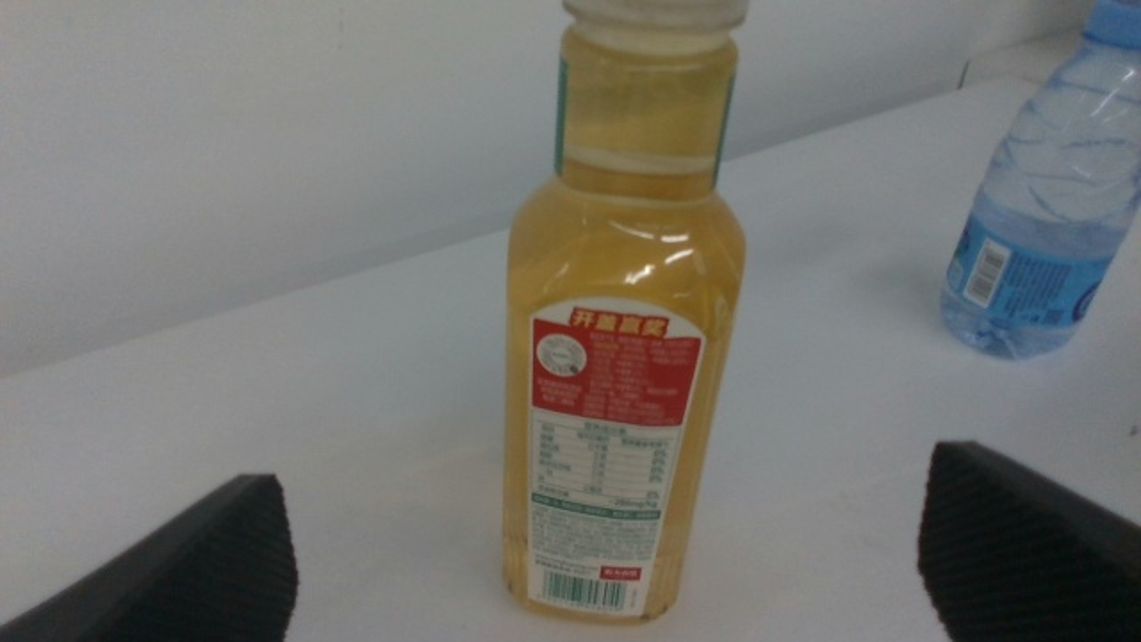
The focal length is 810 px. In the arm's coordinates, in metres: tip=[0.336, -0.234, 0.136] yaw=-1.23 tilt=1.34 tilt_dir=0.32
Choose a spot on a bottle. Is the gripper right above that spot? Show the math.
Bottle: pixel (614, 339)
Where the gripper would land: below the picture
Gap right in the picture ≈ 0.008 m
Gap up in the picture ≈ 0.074 m
Picture right, in the arm's axes = (cos(yaw), sin(yaw)) = (cos(-1.23), sin(-1.23)) = (0.334, -0.942)
Picture up, in the arm's axes = (-sin(yaw), cos(yaw)) = (0.942, 0.334)
Move = gap right × picture right + gap up × picture up = 0.008 × (0.334, -0.942) + 0.074 × (0.942, 0.334) = (0.072, 0.017) m
New position = tip + move = (0.336, -0.234) + (0.072, 0.017) = (0.408, -0.217) m
Distance to move = √(0.072² + 0.017²) = 0.074 m
Lined up (within 0.02 m)? 0.074 ≥ 0.02, so no
